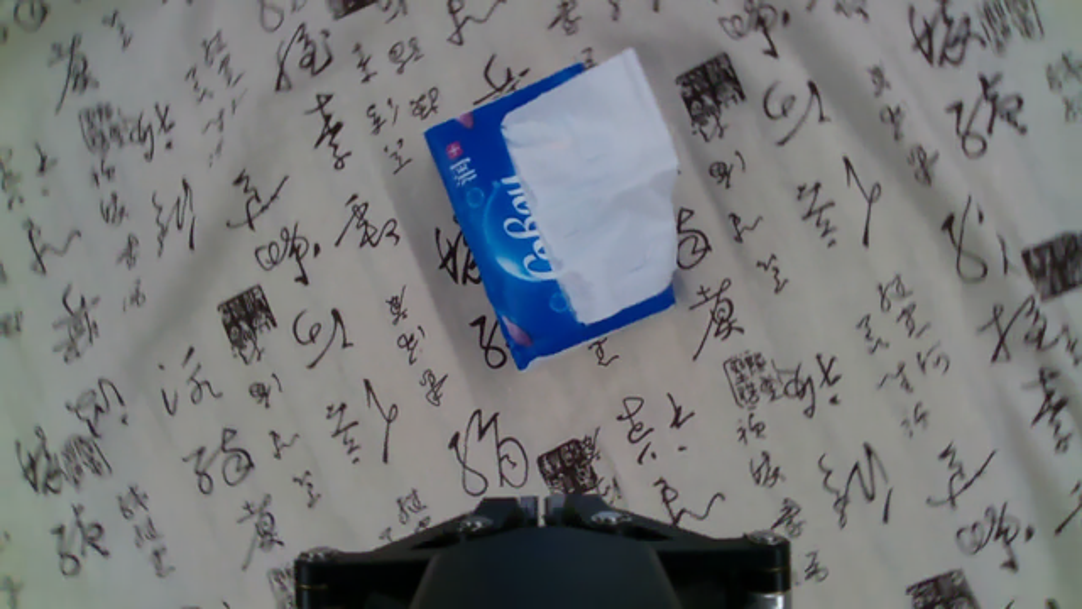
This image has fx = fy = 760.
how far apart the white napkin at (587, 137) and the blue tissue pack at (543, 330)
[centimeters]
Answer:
roughly 10.1 cm
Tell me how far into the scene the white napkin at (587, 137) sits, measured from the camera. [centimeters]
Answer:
roughly 39.0 cm
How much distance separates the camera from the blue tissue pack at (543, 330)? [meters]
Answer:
roughly 0.398 m
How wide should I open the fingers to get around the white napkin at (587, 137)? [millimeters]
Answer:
roughly 78 mm
